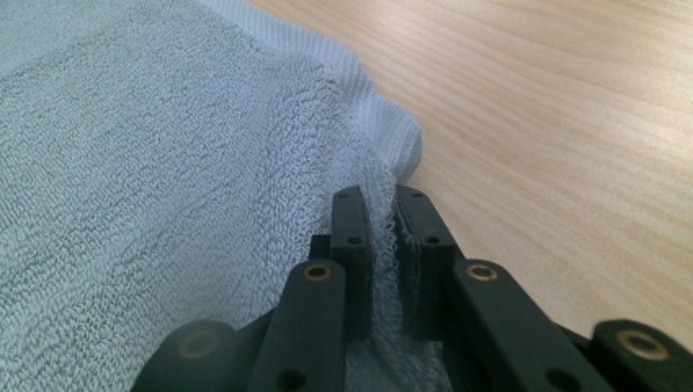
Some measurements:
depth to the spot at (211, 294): 10 centimeters
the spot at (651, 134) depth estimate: 13 centimeters
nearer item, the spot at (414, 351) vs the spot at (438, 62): The spot at (414, 351)
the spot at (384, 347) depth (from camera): 8 centimeters
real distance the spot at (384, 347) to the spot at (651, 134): 13 centimeters
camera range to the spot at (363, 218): 9 centimeters
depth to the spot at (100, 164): 15 centimeters
